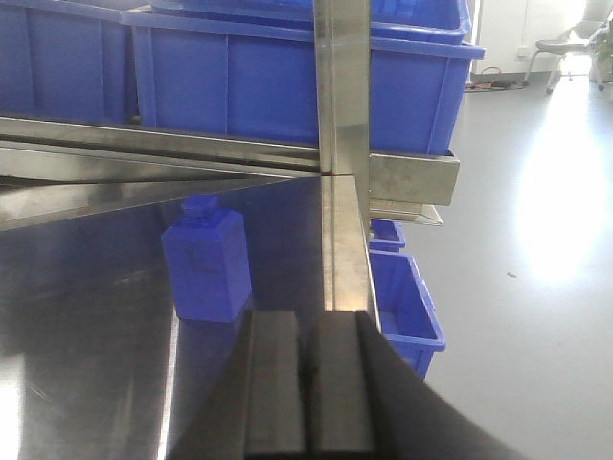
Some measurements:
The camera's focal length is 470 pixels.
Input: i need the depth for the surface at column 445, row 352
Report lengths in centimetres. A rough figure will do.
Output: Its depth is about 136 centimetres.
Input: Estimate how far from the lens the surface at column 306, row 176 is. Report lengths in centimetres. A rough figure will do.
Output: Roughly 60 centimetres.
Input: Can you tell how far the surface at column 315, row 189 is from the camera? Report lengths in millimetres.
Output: It's 563 millimetres away.
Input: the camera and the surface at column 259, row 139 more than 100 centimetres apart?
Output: no
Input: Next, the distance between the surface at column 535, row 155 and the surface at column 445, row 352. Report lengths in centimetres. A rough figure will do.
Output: 189 centimetres
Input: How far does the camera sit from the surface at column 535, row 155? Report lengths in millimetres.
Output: Looks like 2805 millimetres.
